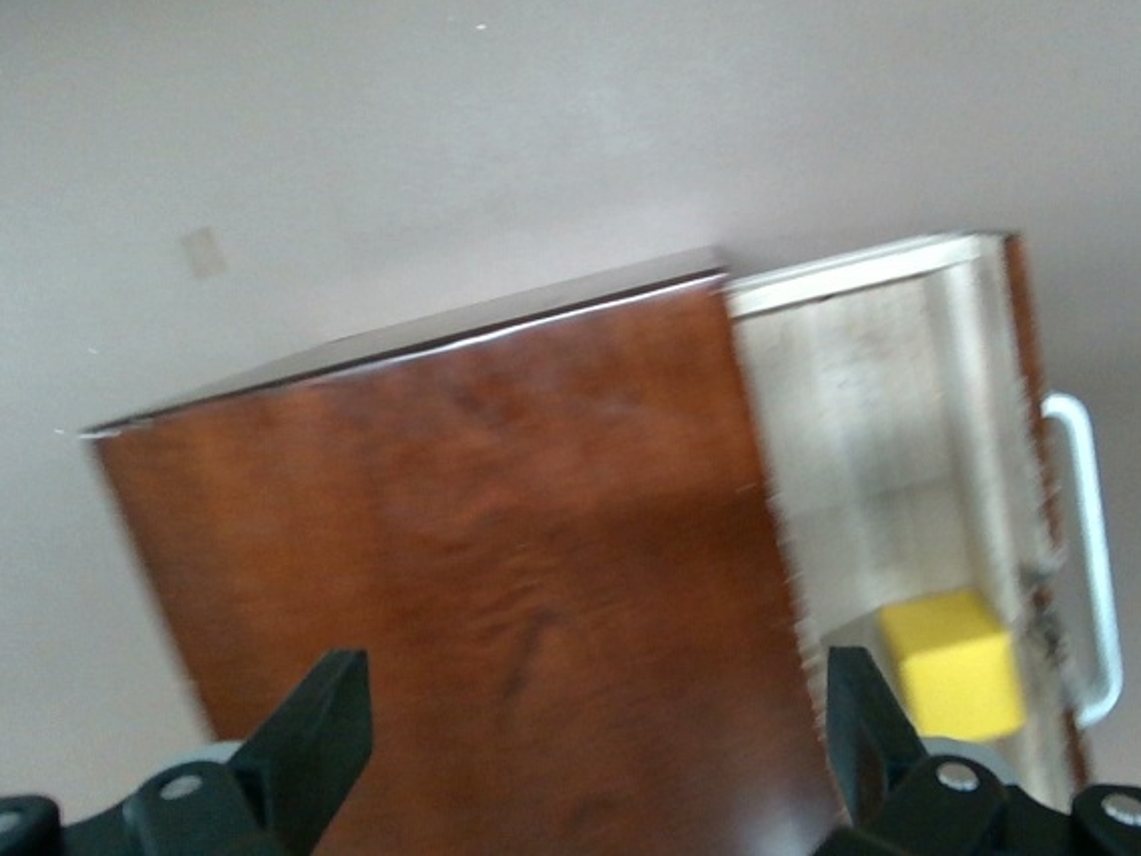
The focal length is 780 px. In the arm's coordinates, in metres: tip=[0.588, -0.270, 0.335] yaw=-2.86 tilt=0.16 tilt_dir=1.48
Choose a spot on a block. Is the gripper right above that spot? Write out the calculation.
Block: pixel (949, 644)
Spot straight below the gripper: (641, 466)
Error right in the picture ≈ 0.137 m
Error up in the picture ≈ -0.105 m
Picture right, in the arm's axes = (cos(yaw), sin(yaw)) = (cos(-2.86), sin(-2.86)) = (-0.961, -0.278)
Picture up, in the arm's axes = (-sin(yaw), cos(yaw)) = (0.278, -0.961)
Move = error right × picture right + error up × picture up = 0.137 × (-0.961, -0.278) + (-0.105) × (0.278, -0.961) = (-0.161, 0.063) m
Target = tip + move = (0.588, -0.270) + (-0.161, 0.063) = (0.427, -0.207) m
Distance to move = √((-0.161)² + 0.063²) = 0.173 m
Lined up (within 0.02 m)? 0.173 ≥ 0.02, so no
